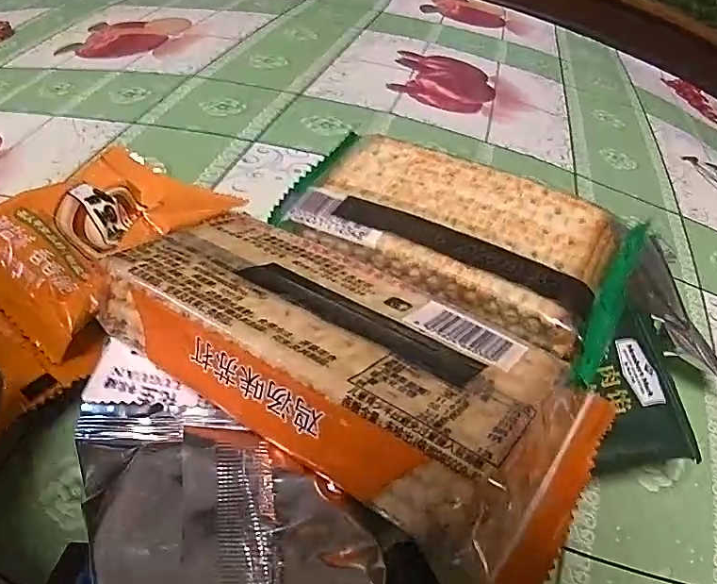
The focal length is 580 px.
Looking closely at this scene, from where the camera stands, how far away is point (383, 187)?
0.173 metres

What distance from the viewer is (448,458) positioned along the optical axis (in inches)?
3.64

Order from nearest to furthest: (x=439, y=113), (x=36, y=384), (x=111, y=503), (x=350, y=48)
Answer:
(x=111, y=503), (x=36, y=384), (x=439, y=113), (x=350, y=48)

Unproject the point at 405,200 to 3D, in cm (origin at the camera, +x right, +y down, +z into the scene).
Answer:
(1.4, -2.7, 16.8)

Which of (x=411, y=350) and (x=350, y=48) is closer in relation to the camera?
(x=411, y=350)

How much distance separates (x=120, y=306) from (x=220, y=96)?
7.00 inches

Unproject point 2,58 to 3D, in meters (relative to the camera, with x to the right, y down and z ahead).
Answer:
(-0.225, -0.171, 0.317)

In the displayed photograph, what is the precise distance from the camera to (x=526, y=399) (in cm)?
11.1

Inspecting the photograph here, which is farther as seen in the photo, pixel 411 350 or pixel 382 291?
pixel 382 291

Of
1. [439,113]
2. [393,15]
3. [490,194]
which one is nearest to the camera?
[490,194]

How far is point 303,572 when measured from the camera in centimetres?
9.4

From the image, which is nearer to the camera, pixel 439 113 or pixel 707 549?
pixel 707 549

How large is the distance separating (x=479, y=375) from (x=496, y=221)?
0.058 m

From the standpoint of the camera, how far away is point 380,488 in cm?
9.9

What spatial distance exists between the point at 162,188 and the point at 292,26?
0.762 ft

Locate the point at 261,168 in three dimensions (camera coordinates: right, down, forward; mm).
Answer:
(-37, -50, 227)

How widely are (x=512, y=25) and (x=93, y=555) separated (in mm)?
493

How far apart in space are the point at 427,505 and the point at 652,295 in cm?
12.0

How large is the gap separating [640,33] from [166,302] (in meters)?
1.202

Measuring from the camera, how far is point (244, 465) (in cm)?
10.9

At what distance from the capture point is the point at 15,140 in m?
0.234

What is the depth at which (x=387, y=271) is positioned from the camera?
0.152 metres

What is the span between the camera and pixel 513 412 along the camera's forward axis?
106 millimetres
